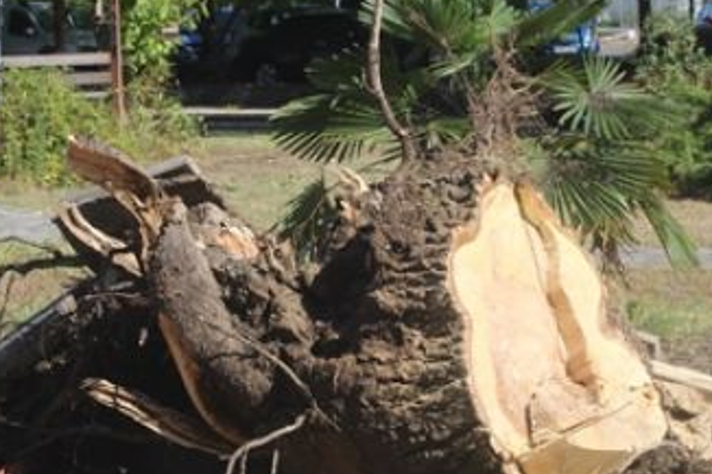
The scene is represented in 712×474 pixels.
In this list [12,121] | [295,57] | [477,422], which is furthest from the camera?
[295,57]

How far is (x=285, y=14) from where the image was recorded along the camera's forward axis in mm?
38948

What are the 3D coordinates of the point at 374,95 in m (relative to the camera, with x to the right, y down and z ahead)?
(0.07, -0.52, 8.37)

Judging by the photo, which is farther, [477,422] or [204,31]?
[204,31]

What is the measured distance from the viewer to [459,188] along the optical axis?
7.45 m

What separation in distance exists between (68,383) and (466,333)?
147 centimetres

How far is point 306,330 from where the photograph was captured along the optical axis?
7.32 meters

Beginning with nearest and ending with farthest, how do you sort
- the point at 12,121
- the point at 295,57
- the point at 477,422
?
the point at 477,422
the point at 12,121
the point at 295,57

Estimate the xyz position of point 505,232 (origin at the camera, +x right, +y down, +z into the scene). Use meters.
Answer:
(0.49, -0.01, 7.49)

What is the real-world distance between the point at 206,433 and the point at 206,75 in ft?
106

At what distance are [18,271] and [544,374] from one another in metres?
1.99

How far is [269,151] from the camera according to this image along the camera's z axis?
2602 cm

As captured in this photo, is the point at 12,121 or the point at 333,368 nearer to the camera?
the point at 333,368

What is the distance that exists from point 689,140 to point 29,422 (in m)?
14.0

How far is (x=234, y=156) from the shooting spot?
1004 inches

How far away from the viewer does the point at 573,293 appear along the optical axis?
25.1 ft

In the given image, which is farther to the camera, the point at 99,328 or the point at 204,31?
the point at 204,31

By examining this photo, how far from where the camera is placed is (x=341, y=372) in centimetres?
705

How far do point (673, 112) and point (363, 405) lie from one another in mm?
2485

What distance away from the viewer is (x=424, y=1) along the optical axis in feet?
29.5

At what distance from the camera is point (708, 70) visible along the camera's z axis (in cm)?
2455

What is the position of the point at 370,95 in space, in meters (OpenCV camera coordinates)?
(0.05, -0.55, 8.82)

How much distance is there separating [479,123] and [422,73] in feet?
3.80
